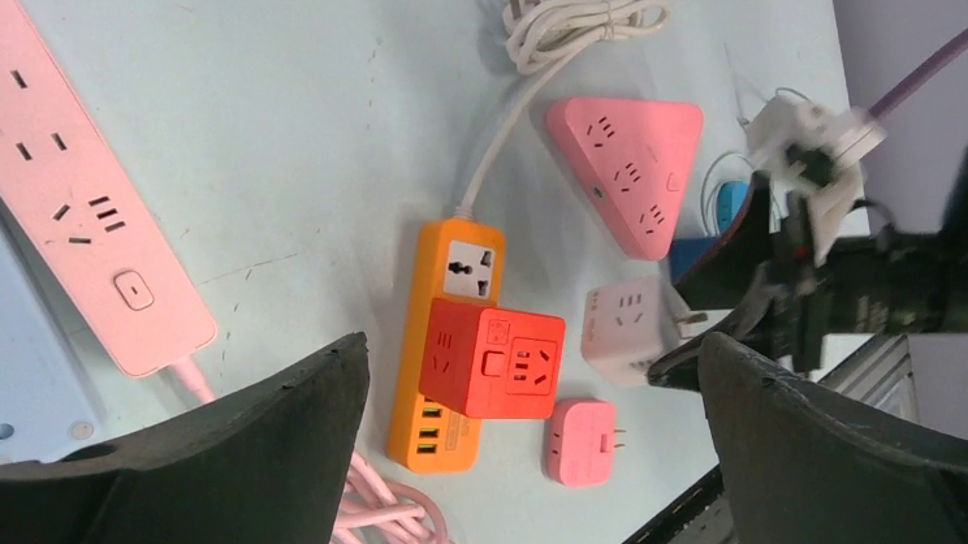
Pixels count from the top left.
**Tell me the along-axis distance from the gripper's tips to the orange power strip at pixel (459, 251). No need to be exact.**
16 centimeters

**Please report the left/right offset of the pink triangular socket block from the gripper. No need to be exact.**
right by 7 centimeters

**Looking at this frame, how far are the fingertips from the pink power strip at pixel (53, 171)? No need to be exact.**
24 centimeters

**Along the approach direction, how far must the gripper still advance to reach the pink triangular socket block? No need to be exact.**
28 centimeters

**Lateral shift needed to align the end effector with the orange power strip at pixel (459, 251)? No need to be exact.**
left by 5 centimeters

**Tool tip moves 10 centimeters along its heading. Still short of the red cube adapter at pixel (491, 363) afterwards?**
no

